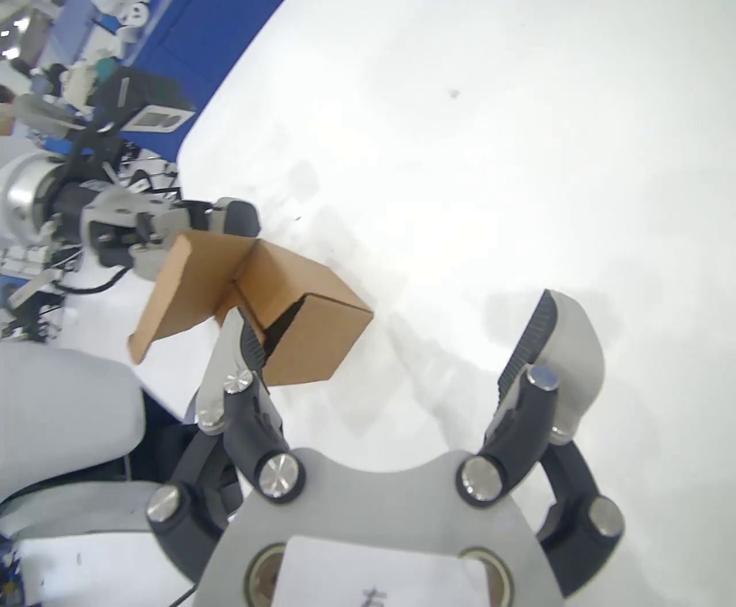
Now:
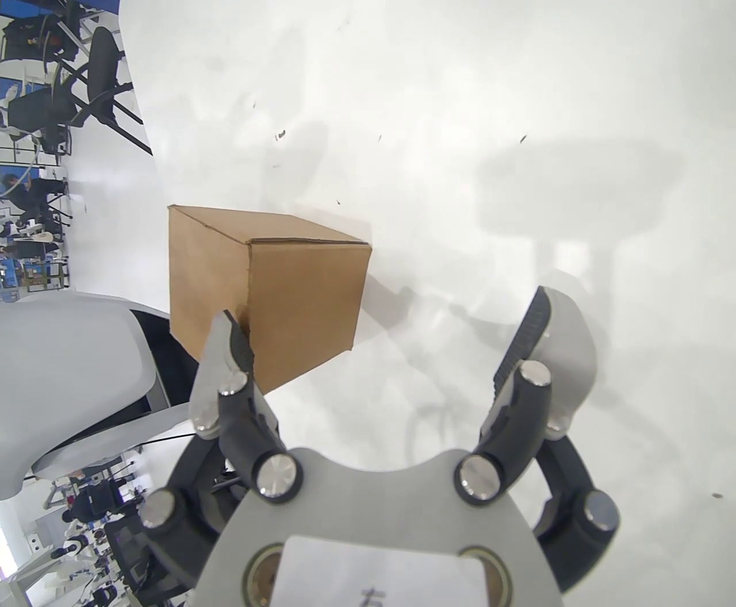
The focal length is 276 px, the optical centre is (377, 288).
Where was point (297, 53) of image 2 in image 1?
[307, 178]
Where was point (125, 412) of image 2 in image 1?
[104, 469]
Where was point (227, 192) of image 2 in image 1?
hidden
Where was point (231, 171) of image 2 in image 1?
hidden
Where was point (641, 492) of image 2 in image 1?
hidden
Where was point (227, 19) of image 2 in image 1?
[263, 163]
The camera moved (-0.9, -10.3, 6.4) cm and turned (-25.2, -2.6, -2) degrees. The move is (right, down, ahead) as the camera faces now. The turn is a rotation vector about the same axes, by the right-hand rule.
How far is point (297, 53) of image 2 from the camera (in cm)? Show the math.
Same point in image 1: (307, 178)
Lens distortion: too large to triangulate
Depth by eye: about 17.7 cm
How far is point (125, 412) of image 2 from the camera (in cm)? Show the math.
Same point in image 1: (104, 469)
Lens distortion: too large to triangulate
Depth by eye: about 34.2 cm
